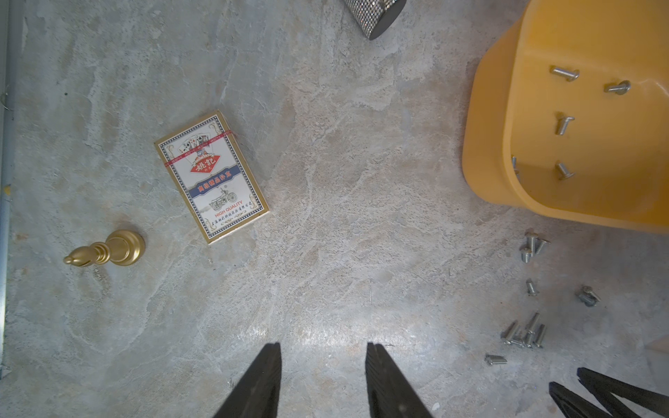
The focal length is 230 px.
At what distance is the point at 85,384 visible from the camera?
20.7 centimetres

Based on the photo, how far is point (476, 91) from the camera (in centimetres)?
20.8

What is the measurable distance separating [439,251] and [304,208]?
0.452 ft

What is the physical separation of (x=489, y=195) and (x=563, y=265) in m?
0.129

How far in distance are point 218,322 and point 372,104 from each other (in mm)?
234

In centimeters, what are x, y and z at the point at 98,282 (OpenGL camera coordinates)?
(-19.9, -5.3, -20.3)

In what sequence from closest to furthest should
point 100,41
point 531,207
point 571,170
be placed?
point 531,207 → point 100,41 → point 571,170

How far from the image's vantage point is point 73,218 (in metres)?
0.198

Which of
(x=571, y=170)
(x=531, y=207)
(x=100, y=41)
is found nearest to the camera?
(x=531, y=207)

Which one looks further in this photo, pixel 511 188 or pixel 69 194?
pixel 69 194

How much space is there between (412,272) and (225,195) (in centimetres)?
18.3

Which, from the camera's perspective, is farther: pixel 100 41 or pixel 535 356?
pixel 535 356

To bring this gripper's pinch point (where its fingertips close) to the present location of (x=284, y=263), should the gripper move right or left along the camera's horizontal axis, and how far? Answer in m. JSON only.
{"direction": "left", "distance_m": 0.040}

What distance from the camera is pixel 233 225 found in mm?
193

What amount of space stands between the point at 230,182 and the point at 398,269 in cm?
16.9

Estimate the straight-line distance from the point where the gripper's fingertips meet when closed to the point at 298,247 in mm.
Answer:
127

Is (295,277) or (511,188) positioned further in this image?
(295,277)

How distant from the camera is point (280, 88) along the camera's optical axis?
0.679 ft

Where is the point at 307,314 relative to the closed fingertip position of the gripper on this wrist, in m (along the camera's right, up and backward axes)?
(-0.019, -0.036, -0.126)

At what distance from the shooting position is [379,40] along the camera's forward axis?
0.695 ft

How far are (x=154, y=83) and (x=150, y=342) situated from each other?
0.212m

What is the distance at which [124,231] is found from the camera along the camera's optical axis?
0.639 ft

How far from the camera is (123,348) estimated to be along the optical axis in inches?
8.20

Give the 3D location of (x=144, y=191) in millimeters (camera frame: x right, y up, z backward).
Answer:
(-158, 20, -202)

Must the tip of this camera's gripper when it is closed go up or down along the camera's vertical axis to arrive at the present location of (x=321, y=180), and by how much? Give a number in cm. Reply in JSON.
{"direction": "up", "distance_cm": 8.1}

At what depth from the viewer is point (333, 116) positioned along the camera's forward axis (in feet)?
0.698

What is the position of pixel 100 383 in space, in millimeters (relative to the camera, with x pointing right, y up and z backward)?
(-203, -140, -208)
